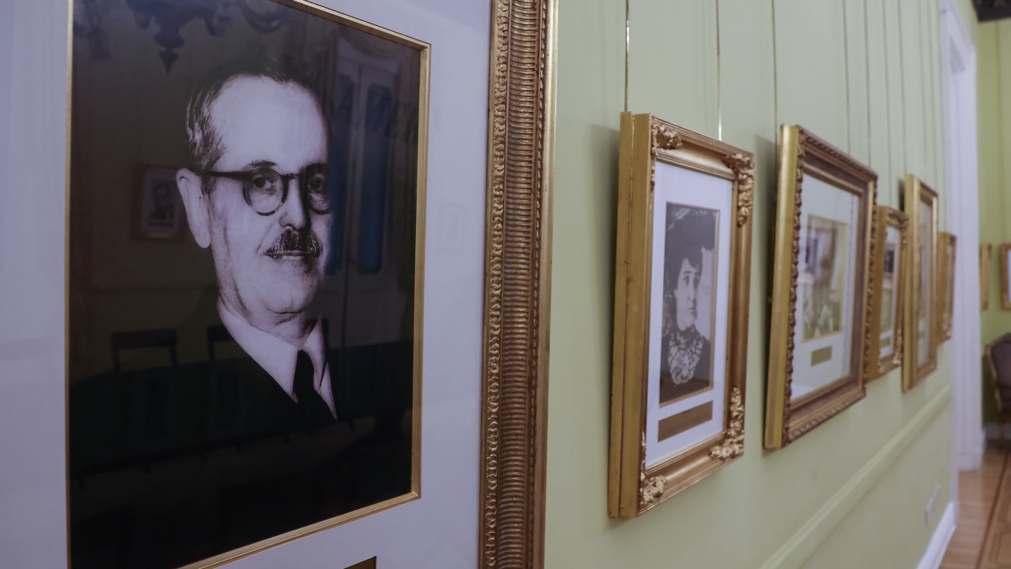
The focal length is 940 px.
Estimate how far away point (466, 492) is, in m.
1.070
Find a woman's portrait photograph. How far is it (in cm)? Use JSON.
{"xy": [688, 301], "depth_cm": 150.4}
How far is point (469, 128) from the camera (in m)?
1.042
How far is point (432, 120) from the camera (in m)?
0.997
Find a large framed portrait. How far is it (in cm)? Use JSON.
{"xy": [678, 312], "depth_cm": 147.9}
